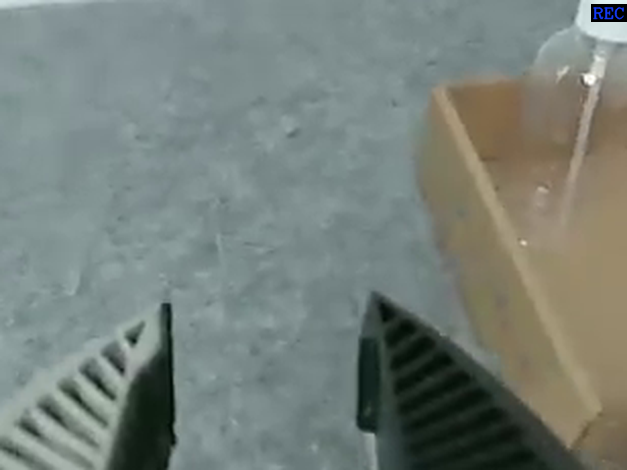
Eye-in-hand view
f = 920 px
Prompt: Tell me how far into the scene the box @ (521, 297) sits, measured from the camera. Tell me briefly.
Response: Around 32.3 cm.

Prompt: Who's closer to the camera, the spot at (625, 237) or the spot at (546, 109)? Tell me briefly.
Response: Closer: the spot at (546, 109)

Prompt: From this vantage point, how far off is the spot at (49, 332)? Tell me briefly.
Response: 35.2 cm from the camera.

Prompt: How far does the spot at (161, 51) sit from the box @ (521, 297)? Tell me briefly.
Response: Looks like 23.5 cm.

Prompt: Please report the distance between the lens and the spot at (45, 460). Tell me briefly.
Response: Roughly 9.6 cm.

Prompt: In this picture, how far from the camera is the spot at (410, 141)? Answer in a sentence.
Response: The spot at (410, 141) sits about 43.5 cm away.

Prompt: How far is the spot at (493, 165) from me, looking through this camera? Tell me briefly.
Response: Somewhere near 42.3 cm.

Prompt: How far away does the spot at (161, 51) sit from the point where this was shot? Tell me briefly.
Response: Around 46.3 cm.

